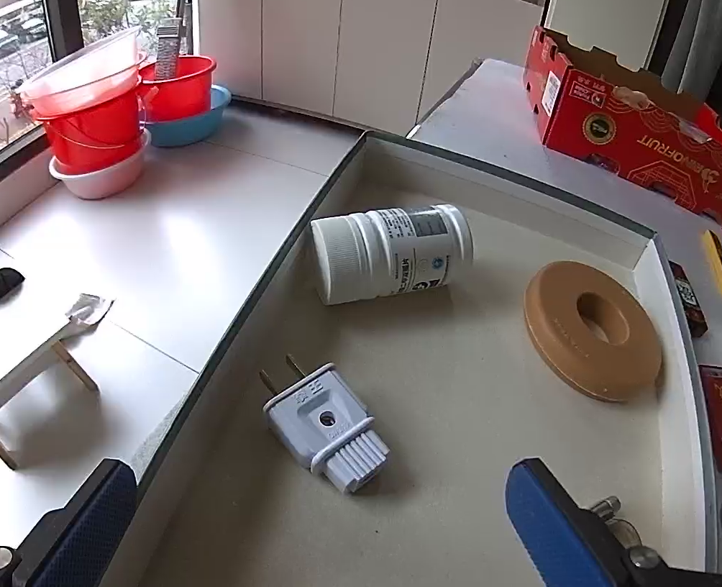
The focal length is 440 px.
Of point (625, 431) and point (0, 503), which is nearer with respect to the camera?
point (625, 431)

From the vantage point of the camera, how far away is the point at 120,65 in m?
0.915

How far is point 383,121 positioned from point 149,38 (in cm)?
89.1

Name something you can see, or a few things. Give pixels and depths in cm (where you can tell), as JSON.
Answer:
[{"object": "clamp", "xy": [609, 512]}, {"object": "grey plug", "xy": [328, 426], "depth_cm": 14.6}]

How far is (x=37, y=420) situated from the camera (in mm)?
644

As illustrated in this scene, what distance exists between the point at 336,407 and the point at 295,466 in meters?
0.027

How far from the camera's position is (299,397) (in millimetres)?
148

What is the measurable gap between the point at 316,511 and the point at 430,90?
128.7 cm

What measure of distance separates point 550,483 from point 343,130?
152.1 cm

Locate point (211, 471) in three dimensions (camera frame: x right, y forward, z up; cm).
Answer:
(-5.2, 14.1, -6.3)

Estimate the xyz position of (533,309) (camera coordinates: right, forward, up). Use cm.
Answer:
(8.2, 20.0, -0.6)

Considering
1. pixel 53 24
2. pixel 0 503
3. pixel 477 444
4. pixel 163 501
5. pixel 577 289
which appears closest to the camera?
pixel 163 501

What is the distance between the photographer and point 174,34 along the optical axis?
3.745 feet

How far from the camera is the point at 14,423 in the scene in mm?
626

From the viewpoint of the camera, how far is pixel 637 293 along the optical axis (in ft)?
0.819

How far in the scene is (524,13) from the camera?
92.9 cm

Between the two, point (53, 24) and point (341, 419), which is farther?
point (53, 24)

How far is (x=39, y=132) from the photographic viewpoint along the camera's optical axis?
1045 millimetres
